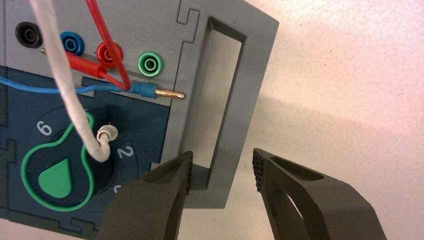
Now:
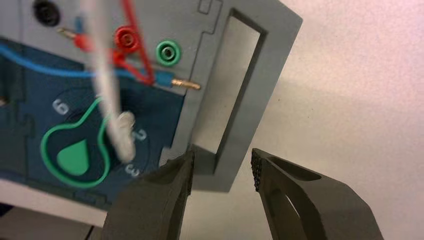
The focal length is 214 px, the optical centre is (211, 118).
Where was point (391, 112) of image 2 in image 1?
[348, 177]
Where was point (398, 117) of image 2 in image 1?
[355, 182]
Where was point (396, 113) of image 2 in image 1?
[352, 178]
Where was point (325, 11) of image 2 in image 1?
[282, 91]
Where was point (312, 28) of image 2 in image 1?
[271, 104]
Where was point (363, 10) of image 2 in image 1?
[314, 91]
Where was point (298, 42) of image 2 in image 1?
[260, 115]
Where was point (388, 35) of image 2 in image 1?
[337, 113]
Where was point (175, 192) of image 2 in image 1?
on the gripper
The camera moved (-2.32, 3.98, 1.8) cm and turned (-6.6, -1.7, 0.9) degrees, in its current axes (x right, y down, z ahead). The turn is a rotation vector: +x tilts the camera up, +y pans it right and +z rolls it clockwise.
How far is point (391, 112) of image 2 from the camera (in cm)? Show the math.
Match in image 1: (348, 177)
Lens distortion: small
With the camera's turn undone = (348, 177) rotated by (6.6, 1.7, -0.9) degrees = (354, 150)
Shift in y = 150 - 112 = 38 px
Pixels from centre = 150 - 118 = 32 px
Depth = (focal length · move down - pixels from centre · move ahead) / shift = (214 · 3.98 - 32 · 1.8) / 38 = (851.72 - 57.6) / 38 = 794.12 / 38 = 20.9 cm
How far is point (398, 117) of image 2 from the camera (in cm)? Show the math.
Match in image 1: (355, 182)
Lens distortion: small
With the camera's turn undone = (355, 182) rotated by (6.6, 1.7, -0.9) degrees = (361, 155)
Shift in y = 155 - 117 = 38 px
Pixels from centre = 155 - 118 = 37 px
Depth = (focal length · move down - pixels from centre · move ahead) / shift = (214 · 3.98 - 37 · 1.8) / 38 = (851.72 - 66.6) / 38 = 785.12 / 38 = 20.7 cm
